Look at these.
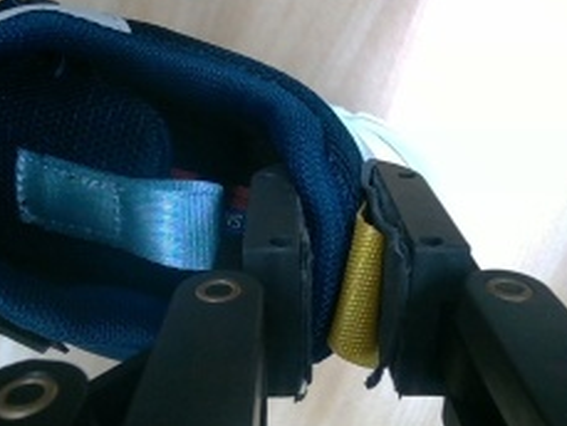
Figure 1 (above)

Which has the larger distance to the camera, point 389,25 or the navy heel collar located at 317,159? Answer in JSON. {"value": "point 389,25"}
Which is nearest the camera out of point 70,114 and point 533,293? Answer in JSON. {"value": "point 533,293"}
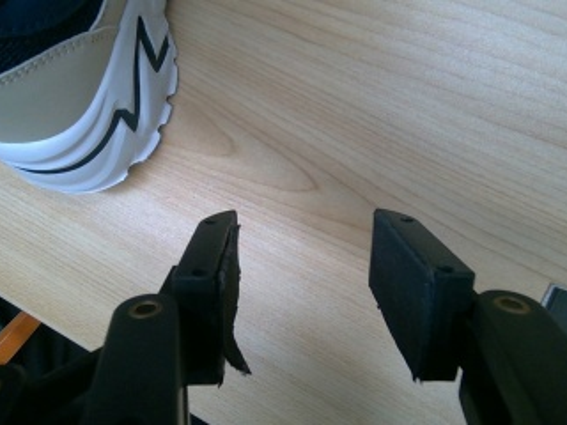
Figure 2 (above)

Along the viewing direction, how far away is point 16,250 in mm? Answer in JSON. {"value_mm": 190}
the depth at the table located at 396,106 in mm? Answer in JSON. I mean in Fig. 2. {"value_mm": 155}
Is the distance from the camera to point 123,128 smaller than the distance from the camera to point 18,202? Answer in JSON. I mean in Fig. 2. {"value": true}
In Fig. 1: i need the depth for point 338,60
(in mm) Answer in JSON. {"value_mm": 211}
